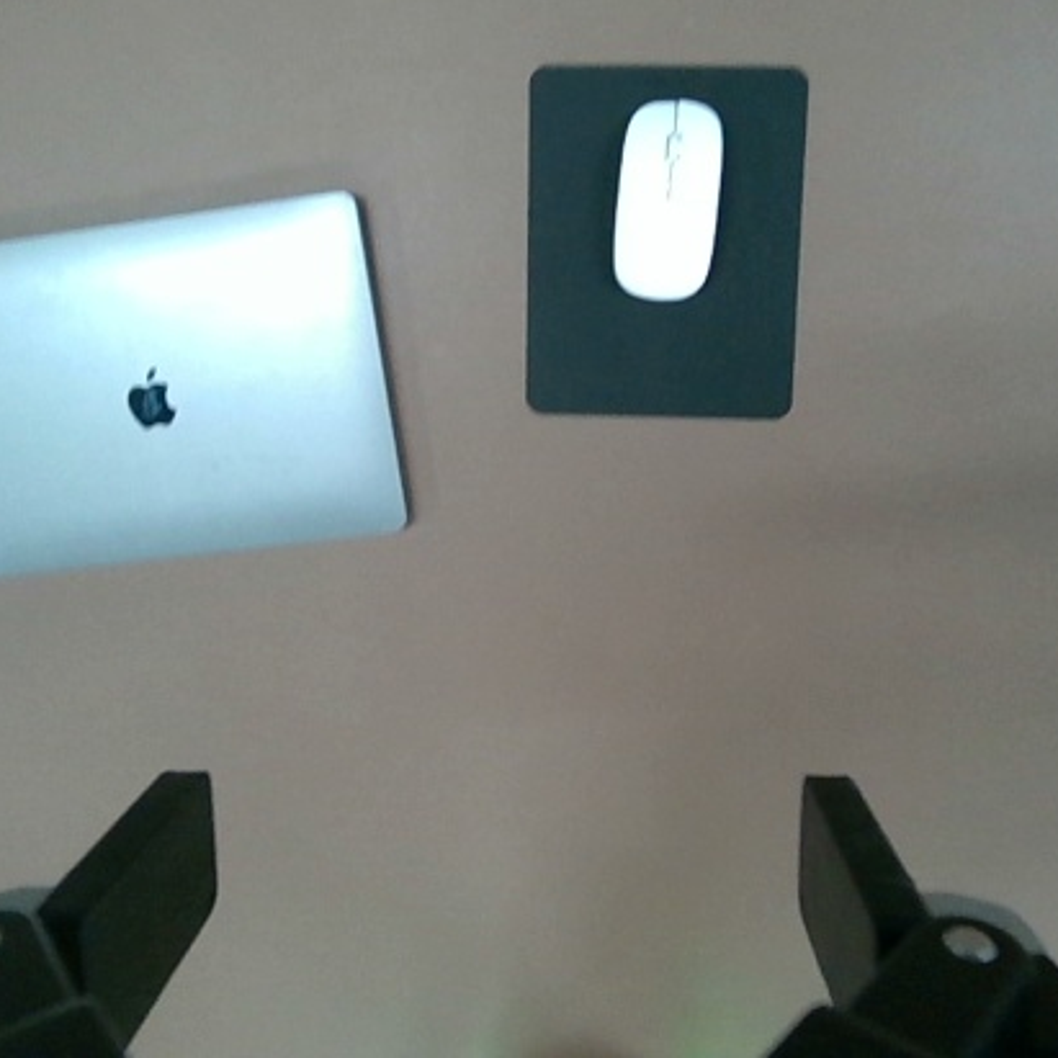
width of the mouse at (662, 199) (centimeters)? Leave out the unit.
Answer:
6.2
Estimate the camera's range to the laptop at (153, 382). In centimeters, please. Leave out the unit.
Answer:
62.6
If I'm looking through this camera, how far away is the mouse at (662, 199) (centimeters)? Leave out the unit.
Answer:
58.0
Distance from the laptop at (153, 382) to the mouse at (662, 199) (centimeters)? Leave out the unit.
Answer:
33.5
